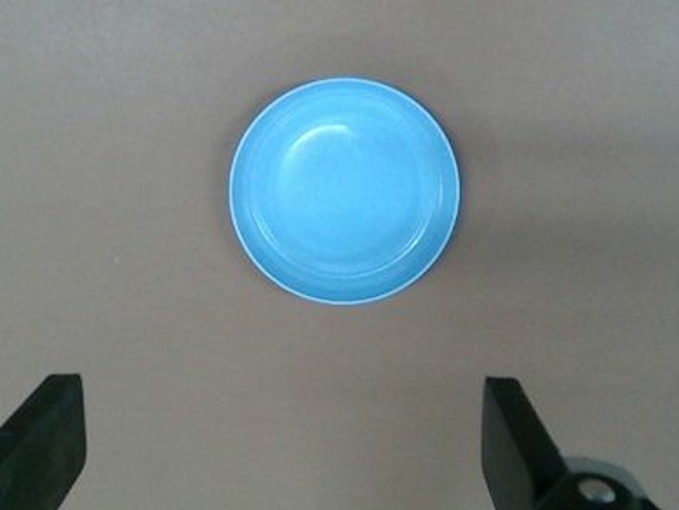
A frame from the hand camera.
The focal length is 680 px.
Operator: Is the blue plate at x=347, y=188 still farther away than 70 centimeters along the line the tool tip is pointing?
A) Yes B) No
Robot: B
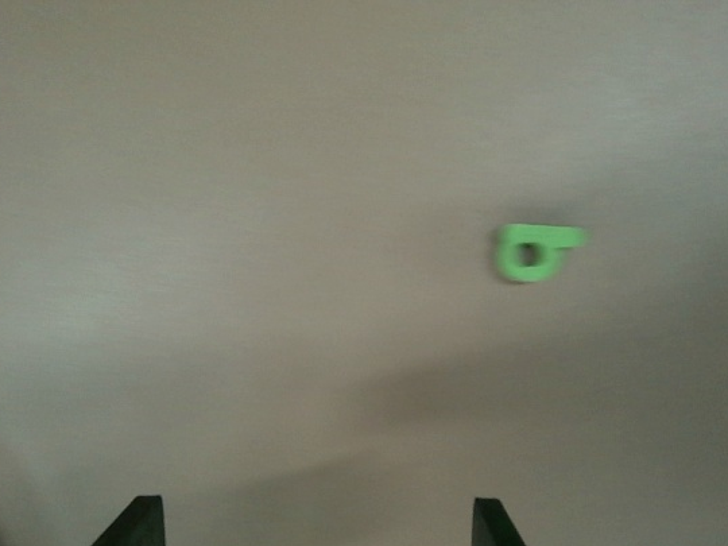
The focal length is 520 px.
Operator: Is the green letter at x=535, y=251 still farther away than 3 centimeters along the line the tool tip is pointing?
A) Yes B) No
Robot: A
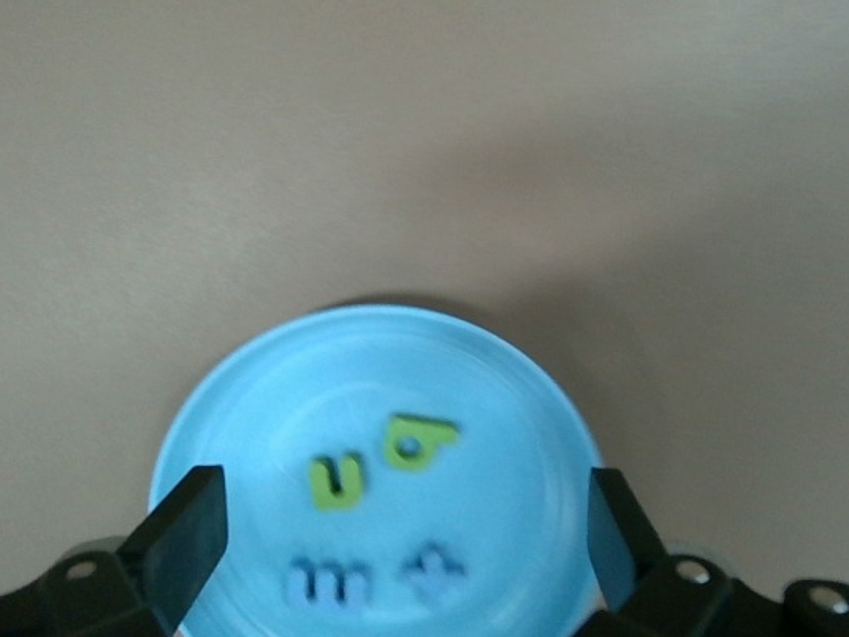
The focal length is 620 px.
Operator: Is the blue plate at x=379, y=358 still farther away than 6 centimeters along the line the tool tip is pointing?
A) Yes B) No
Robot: A
